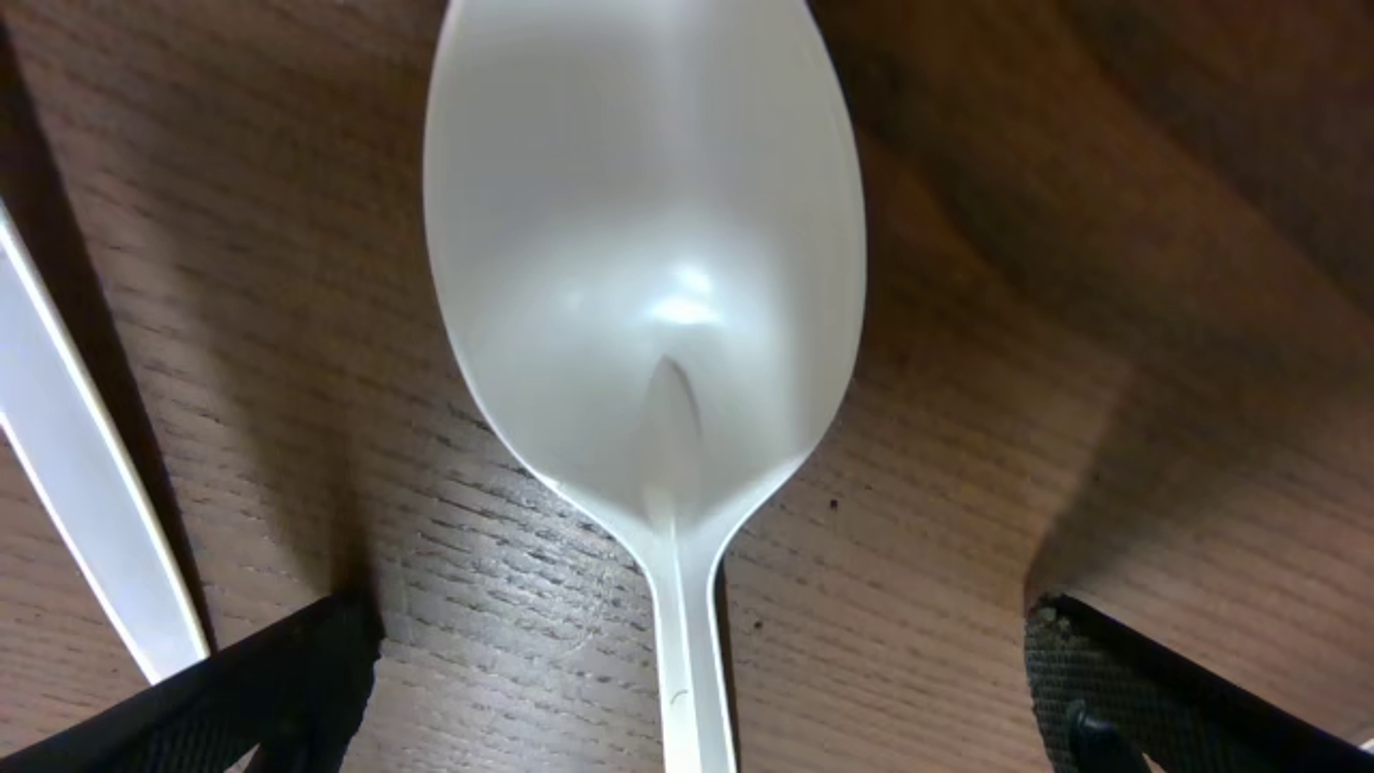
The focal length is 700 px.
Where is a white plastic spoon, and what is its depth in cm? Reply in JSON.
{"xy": [647, 196], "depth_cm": 6.8}
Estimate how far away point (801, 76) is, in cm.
6.3
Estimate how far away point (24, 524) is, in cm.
8.6
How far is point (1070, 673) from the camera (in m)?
0.084
